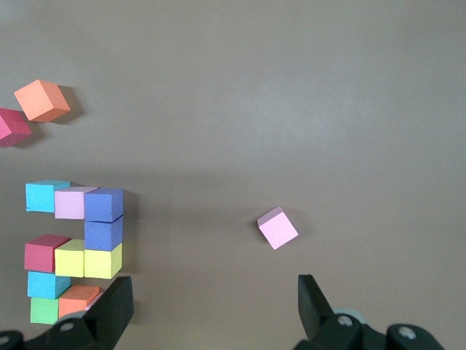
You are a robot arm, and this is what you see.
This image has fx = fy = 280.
object width the pink block at column 275, row 226 = 6.0 cm
d(the pink block at column 275, row 226, the yellow block at column 103, row 264) = 37.6 cm
the yellow block at column 103, row 264 depth (from camera) = 59.9 cm
